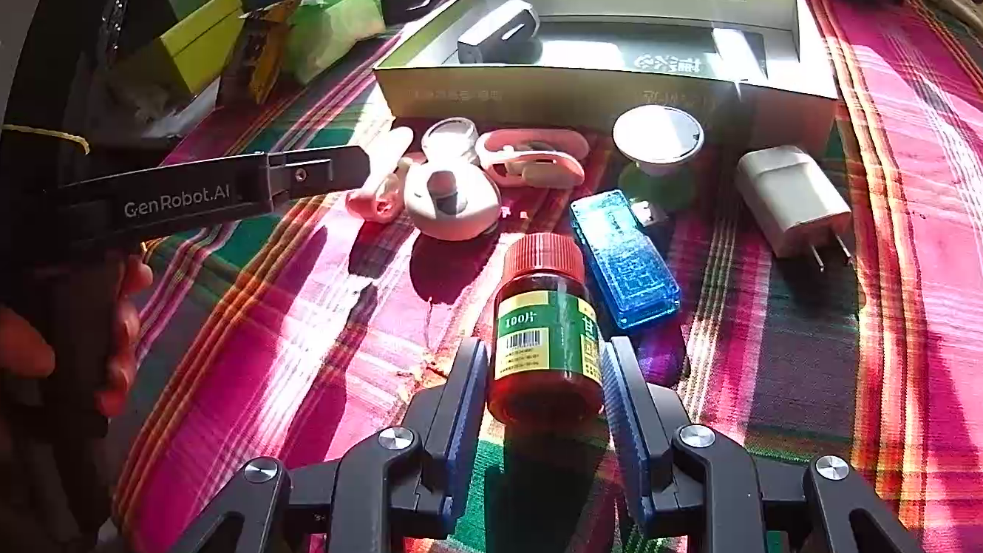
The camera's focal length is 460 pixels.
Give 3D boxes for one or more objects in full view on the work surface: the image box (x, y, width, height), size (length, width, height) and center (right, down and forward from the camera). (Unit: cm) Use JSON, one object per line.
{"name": "white power adapter", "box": [735, 146, 116, 124], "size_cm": [4.7, 3.5, 2.0], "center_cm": [11.1, -2.2, 14.1]}

